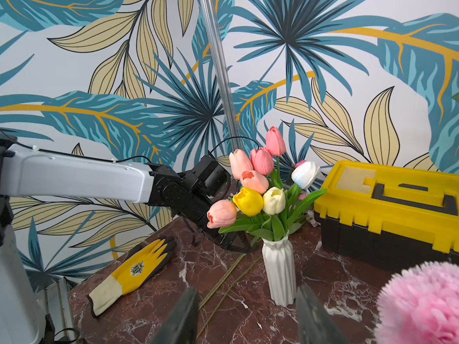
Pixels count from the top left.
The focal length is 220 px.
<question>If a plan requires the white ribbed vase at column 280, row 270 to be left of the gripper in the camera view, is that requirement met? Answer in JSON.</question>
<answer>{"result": "no"}</answer>
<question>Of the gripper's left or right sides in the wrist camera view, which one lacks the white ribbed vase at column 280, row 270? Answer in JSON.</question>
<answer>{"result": "left"}</answer>
